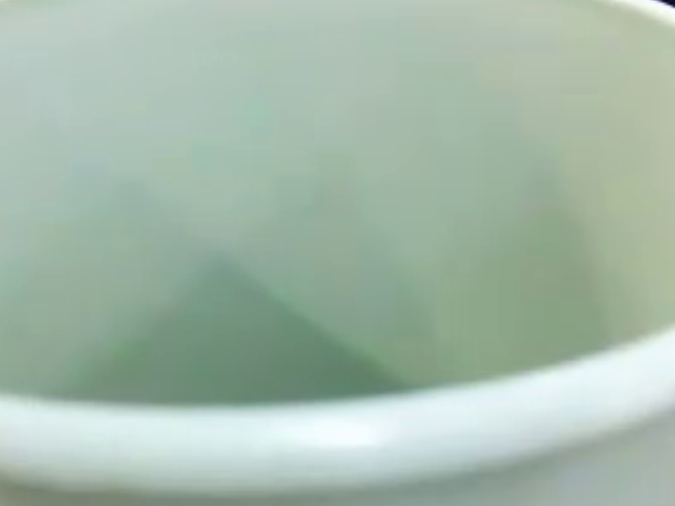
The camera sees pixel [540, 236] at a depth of 0.11 meters.
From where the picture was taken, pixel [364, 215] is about 0.12 meters away.
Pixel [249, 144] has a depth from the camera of 0.11 meters.
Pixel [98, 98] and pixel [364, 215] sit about 0.04 meters from each other.
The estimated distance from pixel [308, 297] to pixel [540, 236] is 0.03 meters.
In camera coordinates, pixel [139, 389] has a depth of 0.12 meters.
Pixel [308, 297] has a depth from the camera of 0.12 meters.
